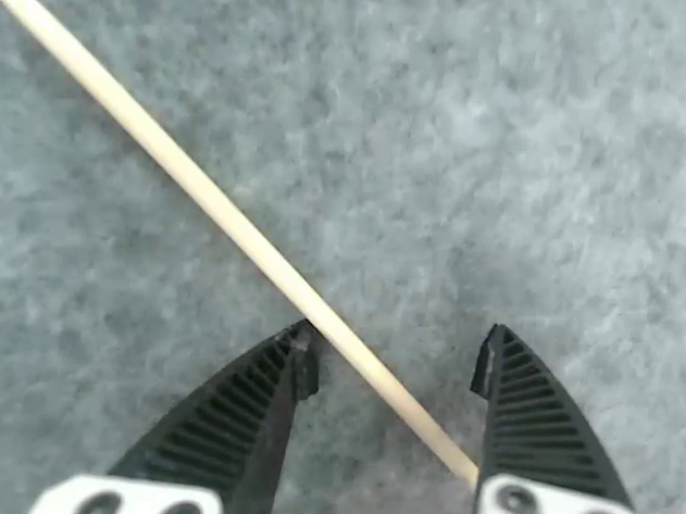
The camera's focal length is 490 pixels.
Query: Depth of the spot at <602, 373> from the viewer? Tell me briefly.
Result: Roughly 16.6 cm from the viewpoint.
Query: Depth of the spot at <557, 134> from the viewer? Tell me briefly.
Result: Roughly 15.4 cm from the viewpoint.
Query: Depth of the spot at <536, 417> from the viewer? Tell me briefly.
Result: Roughly 9.6 cm from the viewpoint.
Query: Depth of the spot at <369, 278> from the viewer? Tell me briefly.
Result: Roughly 14.6 cm from the viewpoint.
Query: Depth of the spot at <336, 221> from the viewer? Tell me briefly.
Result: Roughly 14.2 cm from the viewpoint.
